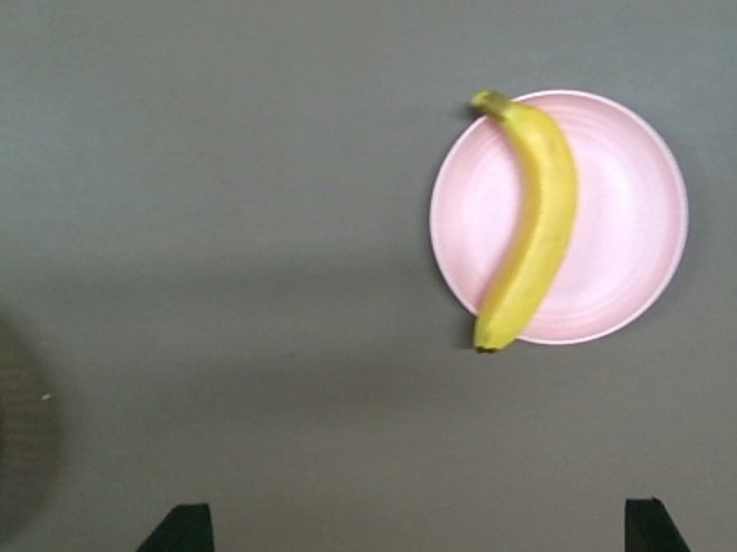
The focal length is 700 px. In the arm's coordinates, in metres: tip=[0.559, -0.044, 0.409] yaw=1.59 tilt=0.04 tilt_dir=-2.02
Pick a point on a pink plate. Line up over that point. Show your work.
Pink plate: at (629, 237)
Where the gripper would land: (465, 284)
Offset right in the picture: about 0.132 m
Offset up in the picture: about 0.034 m
Picture right, in the arm's axes = (cos(yaw), sin(yaw)) = (cos(1.59), sin(1.59)) = (-0.019, 1.000)
Picture up, in the arm's axes = (-sin(yaw), cos(yaw)) = (-1.000, -0.019)
Move = offset right * picture right + offset up * picture up = 0.132 * (-0.019, 1.000) + 0.034 * (-1.000, -0.019) = (-0.037, 0.131) m
Target = tip + move = (0.559, -0.044) + (-0.037, 0.131) = (0.522, 0.087) m
Length of the move = sqrt((-0.037)^2 + 0.131^2) = 0.136 m
Already lined up (within 0.02 m)? 0.136 >= 0.02, so no
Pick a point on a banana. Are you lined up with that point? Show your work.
Banana: at (531, 263)
Where the gripper would land: (465, 284)
Offset right in the picture: about 0.050 m
Offset up in the picture: about 0.020 m
Picture right, in the arm's axes = (cos(yaw), sin(yaw)) = (cos(1.59), sin(1.59)) = (-0.019, 1.000)
Picture up, in the arm's axes = (-sin(yaw), cos(yaw)) = (-1.000, -0.019)
Move = offset right * picture right + offset up * picture up = 0.050 * (-0.019, 1.000) + 0.020 * (-1.000, -0.019) = (-0.021, 0.050) m
Target = tip + move = (0.559, -0.044) + (-0.021, 0.050) = (0.538, 0.006) m
Length of the move = sqrt((-0.021)^2 + 0.050^2) = 0.054 m
Lined up (within 0.02 m)? 0.054 >= 0.02, so no
